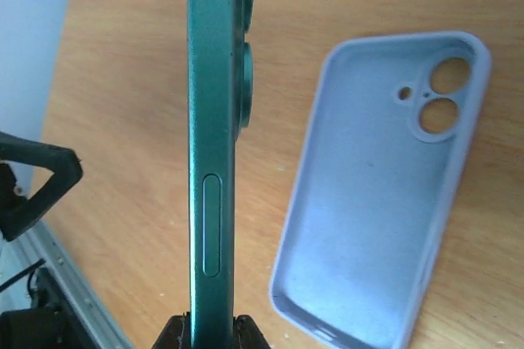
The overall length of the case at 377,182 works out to 15 centimeters.
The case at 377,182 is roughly 8 centimeters across.
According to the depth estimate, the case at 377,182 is 19 centimeters from the camera.
